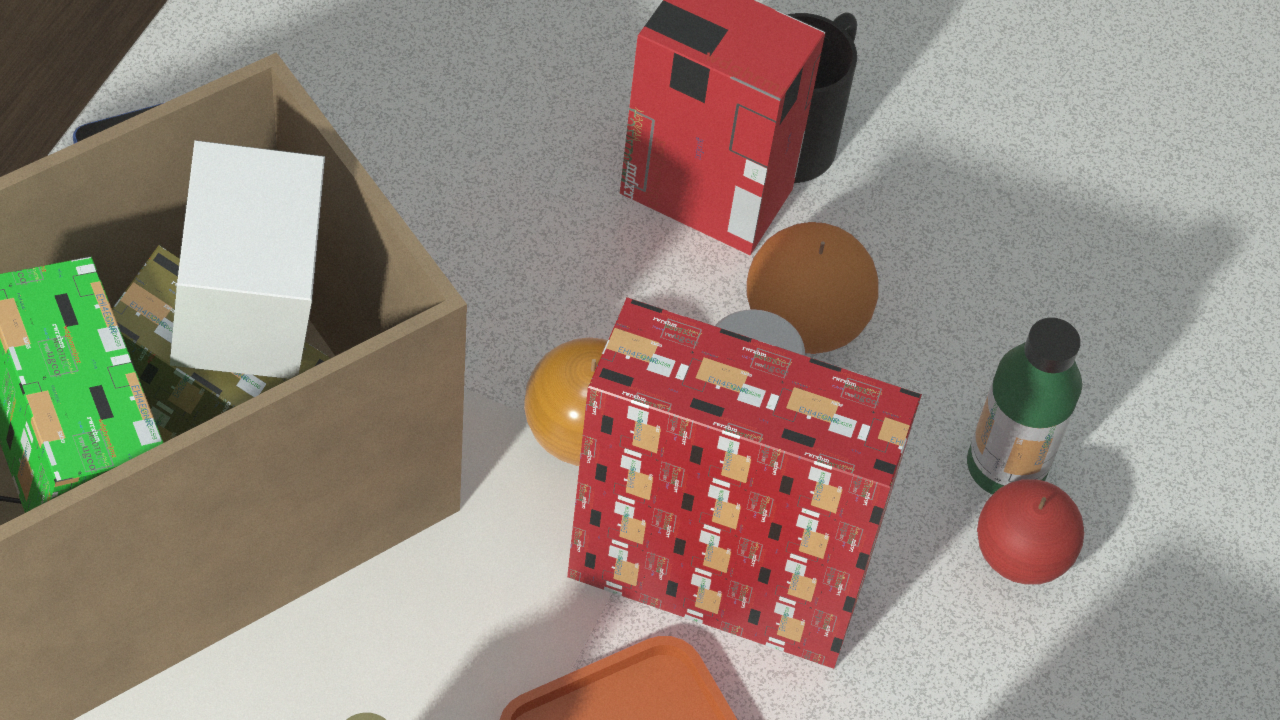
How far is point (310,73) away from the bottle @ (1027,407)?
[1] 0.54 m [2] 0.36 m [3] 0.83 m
1
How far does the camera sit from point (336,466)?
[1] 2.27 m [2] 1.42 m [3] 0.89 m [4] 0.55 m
2
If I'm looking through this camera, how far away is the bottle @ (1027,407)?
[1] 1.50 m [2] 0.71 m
1
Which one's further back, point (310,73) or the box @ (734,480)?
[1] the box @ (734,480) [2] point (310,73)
2
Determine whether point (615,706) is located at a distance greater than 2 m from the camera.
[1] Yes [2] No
2
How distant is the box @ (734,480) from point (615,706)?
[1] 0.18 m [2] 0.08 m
1
